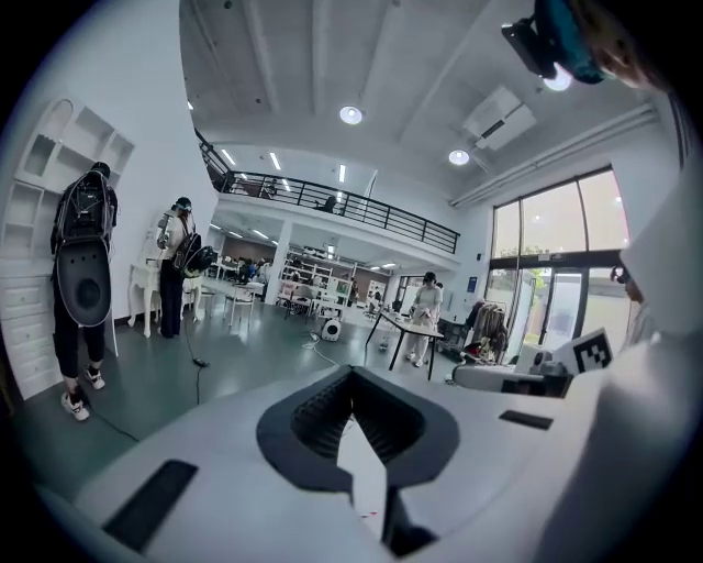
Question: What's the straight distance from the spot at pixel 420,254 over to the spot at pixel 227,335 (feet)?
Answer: 17.5

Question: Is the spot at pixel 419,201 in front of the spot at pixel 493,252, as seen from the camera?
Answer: No.

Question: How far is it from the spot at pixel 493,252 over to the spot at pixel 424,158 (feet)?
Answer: 13.4

